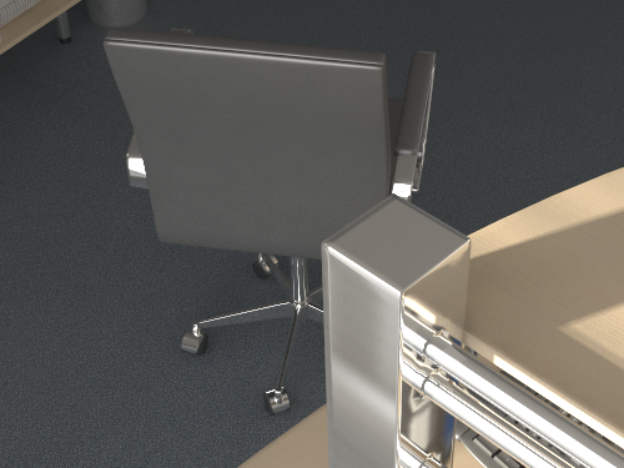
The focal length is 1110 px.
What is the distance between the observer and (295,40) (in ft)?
12.7

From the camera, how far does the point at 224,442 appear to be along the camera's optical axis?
8.46 ft

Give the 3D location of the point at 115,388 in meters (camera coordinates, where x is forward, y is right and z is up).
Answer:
(2.71, -0.47, -0.37)

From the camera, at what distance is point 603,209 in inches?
35.3

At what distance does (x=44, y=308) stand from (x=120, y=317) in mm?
201

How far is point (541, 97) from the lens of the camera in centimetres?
357

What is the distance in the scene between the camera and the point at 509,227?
2.90 feet

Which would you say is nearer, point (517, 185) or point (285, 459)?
point (285, 459)

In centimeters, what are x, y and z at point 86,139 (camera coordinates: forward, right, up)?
(347, -69, 29)

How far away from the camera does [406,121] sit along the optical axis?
223 centimetres

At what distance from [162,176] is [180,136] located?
0.13m

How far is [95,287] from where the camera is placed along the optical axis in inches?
117

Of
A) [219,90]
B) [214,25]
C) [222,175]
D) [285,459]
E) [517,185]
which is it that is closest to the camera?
[285,459]

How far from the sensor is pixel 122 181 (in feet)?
10.8

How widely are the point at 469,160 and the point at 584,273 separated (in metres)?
2.52

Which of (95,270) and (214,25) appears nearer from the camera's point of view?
(95,270)

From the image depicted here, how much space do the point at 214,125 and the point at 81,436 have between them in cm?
92

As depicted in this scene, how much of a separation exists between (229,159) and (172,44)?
1.01ft

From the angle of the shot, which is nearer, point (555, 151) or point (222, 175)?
point (222, 175)

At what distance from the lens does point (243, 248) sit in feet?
7.68

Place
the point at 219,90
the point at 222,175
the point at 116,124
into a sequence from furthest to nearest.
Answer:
1. the point at 116,124
2. the point at 222,175
3. the point at 219,90

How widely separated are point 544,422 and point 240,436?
1.94 metres

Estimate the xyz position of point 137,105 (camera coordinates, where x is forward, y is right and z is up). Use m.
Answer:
(2.06, -0.32, 0.24)
